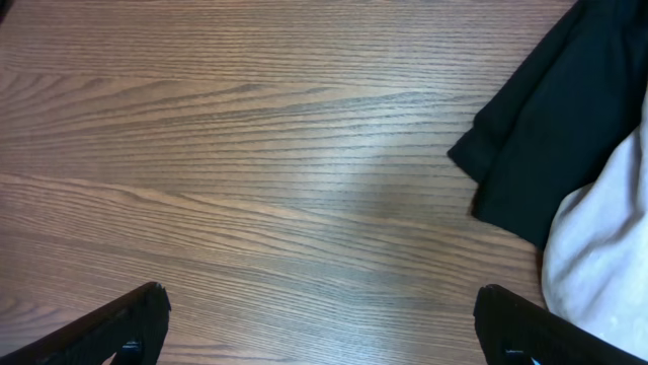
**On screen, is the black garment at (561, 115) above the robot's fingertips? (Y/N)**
Y.

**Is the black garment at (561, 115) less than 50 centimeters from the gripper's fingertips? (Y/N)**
Y.

